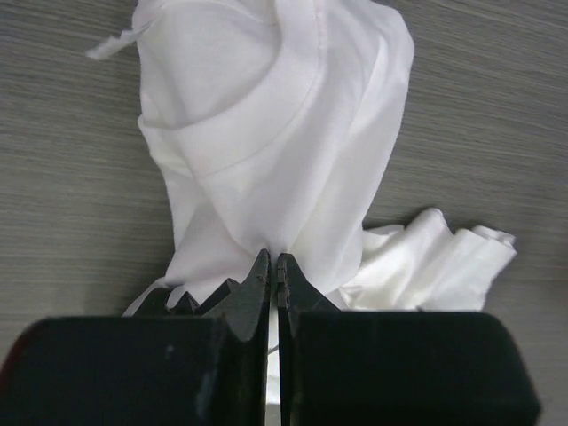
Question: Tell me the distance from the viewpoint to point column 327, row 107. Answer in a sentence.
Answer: The depth is 179 millimetres.

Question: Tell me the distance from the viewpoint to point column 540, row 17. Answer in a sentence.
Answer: The depth is 253 millimetres.

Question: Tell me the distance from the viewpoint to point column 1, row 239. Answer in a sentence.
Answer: The depth is 222 millimetres.

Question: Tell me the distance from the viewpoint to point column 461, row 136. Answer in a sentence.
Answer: The depth is 273 millimetres.

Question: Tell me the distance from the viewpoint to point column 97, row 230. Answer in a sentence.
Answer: The depth is 234 millimetres.

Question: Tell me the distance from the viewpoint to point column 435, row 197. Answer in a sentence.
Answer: The depth is 288 millimetres.

